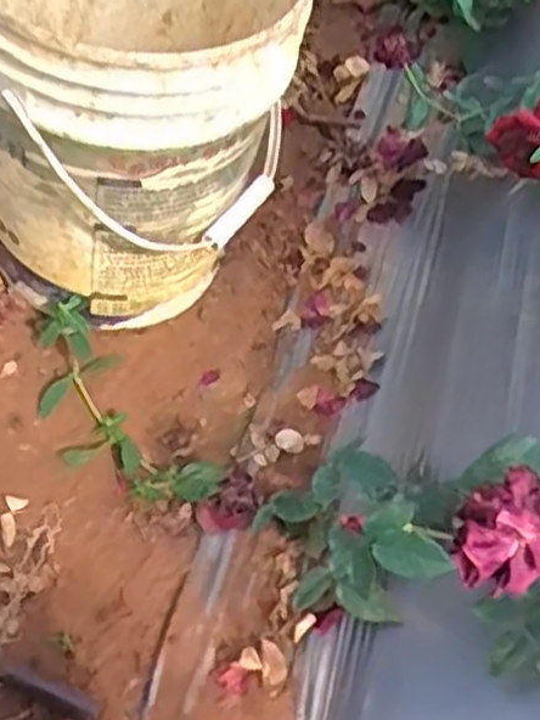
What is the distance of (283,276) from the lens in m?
1.042

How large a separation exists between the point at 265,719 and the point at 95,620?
16.8 cm

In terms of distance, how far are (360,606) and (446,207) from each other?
1.658 ft

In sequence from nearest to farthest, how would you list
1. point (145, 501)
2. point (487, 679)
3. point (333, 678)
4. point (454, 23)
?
point (487, 679) → point (333, 678) → point (145, 501) → point (454, 23)

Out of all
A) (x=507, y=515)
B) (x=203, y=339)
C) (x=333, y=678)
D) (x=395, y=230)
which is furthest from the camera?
(x=395, y=230)

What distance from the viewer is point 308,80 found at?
1.253 m

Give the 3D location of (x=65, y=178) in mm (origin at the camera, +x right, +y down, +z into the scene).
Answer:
(-169, -150, 743)

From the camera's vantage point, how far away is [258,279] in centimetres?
104.0

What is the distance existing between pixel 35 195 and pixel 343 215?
0.450 meters

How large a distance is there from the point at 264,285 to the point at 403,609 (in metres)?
0.431

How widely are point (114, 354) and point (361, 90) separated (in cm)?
56.0

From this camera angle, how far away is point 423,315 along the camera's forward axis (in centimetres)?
97.1

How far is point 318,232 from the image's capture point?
1089 millimetres

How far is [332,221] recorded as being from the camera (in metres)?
1.108

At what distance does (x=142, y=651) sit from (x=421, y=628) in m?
0.237

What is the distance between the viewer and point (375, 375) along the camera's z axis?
0.942m

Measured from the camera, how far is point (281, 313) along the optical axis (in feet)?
3.313

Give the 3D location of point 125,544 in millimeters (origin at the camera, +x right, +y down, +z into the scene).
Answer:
(-133, 171, 825)

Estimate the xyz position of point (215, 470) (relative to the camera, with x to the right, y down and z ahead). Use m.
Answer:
(-0.052, 0.105, 0.860)

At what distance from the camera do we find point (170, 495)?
850 millimetres

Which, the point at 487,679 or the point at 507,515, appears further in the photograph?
the point at 487,679

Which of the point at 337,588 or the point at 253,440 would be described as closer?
the point at 337,588
